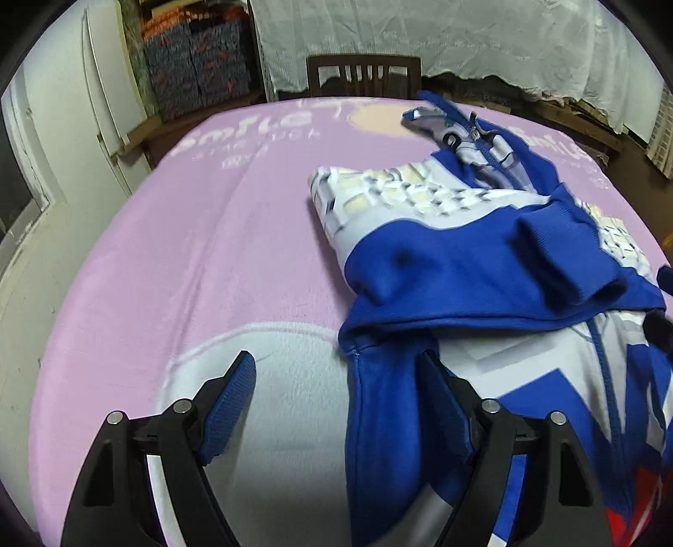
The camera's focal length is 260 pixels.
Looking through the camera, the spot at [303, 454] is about 9.8 cm away.
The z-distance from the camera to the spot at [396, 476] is 8.5 cm.
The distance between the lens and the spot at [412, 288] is 10.6 cm.
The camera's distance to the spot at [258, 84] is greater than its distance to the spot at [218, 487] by 77.7 cm.
